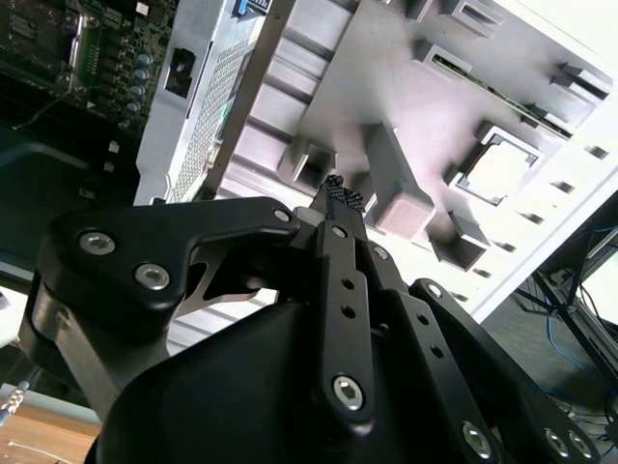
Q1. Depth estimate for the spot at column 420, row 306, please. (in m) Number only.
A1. 0.099

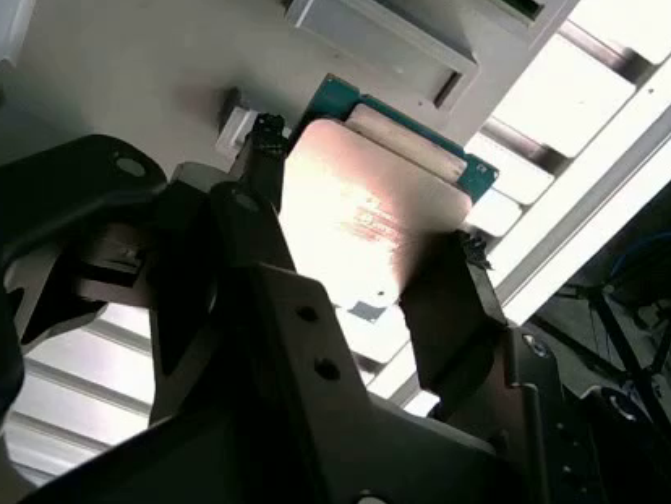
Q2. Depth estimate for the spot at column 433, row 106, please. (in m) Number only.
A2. 0.207

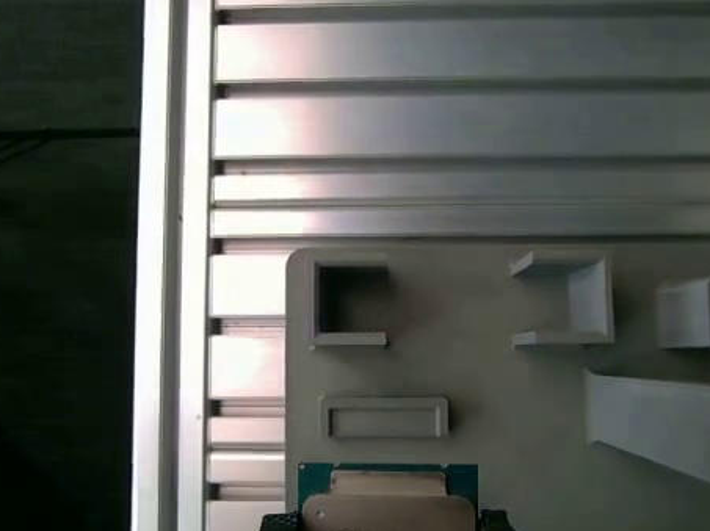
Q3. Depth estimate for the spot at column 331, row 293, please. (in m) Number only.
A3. 0.298

